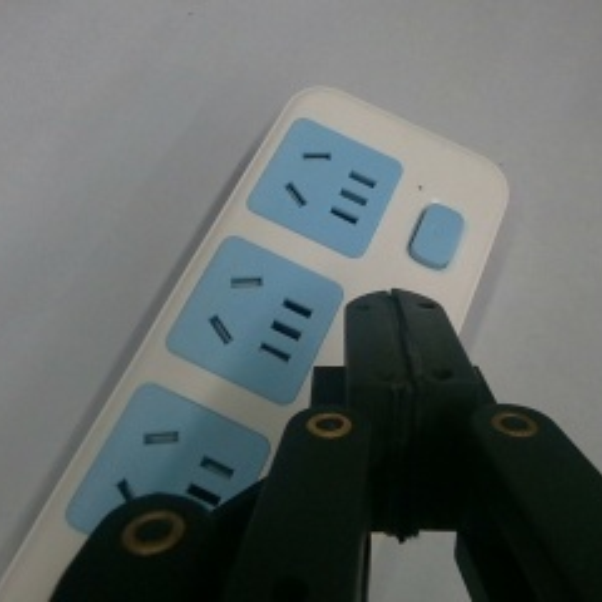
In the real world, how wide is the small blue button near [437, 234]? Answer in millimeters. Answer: 12 millimeters.
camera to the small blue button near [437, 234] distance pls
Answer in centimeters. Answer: 14.9 centimeters.
